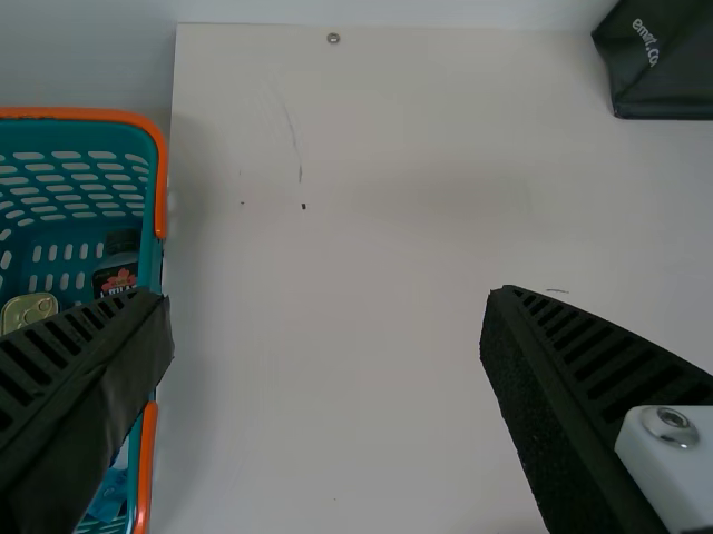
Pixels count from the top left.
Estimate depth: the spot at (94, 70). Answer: 51.4 cm
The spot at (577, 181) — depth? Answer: 45.9 cm
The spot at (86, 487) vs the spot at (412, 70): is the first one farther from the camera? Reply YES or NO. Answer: NO
